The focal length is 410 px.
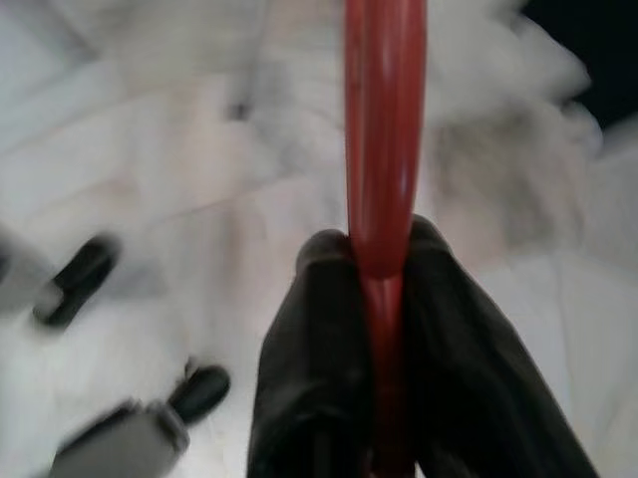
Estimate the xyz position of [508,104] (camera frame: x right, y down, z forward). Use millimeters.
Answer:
(406, -282, 866)

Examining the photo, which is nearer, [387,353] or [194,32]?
[387,353]

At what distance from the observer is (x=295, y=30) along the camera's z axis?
2.858 feet

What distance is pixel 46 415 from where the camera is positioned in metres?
0.694

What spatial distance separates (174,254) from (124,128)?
0.295 m

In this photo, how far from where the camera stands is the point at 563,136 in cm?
86.3

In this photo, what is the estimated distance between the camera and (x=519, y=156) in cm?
84.9

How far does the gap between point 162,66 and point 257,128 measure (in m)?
0.249

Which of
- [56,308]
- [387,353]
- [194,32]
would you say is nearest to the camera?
[387,353]

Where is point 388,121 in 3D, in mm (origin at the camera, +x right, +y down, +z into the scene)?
(10, -17, 62)

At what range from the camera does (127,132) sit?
2.700 ft

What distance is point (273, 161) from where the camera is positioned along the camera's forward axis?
0.810m

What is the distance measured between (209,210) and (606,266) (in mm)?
811

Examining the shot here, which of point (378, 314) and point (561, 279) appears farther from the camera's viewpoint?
point (561, 279)

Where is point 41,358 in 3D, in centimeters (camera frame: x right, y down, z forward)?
(-49.0, 21.7, 70.4)

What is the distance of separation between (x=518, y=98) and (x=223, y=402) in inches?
33.70

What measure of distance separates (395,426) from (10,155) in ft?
3.278

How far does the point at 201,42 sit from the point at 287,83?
207 mm

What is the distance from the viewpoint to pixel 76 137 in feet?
2.692

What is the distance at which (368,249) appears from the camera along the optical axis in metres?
0.068

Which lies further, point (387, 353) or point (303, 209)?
point (303, 209)

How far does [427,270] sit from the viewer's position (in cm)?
6.7

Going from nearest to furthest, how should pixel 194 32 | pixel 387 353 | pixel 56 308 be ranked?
1. pixel 387 353
2. pixel 56 308
3. pixel 194 32
